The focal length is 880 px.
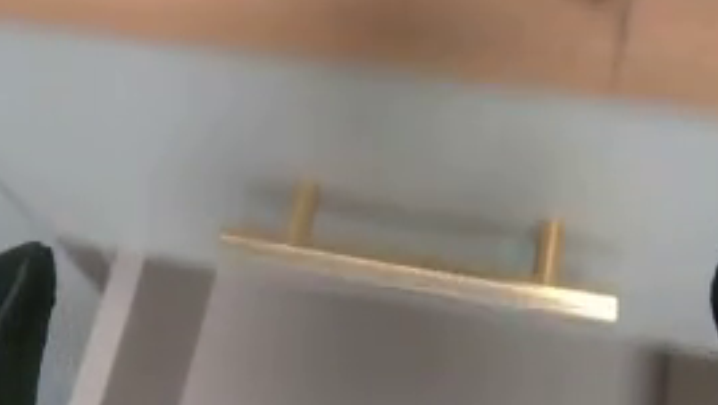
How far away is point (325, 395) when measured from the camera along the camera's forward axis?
56.8 cm

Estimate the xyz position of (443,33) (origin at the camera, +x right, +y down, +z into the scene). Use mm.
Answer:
(21, -42, 227)

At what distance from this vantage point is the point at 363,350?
575 mm

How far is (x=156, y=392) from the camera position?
523 millimetres

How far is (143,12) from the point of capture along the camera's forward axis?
234 millimetres

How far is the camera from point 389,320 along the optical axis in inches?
22.89

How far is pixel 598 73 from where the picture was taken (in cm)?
22.0

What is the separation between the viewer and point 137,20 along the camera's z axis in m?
0.237

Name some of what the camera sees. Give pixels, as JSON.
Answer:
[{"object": "drawer handle", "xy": [416, 272]}]

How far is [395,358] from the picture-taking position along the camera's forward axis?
0.572 metres
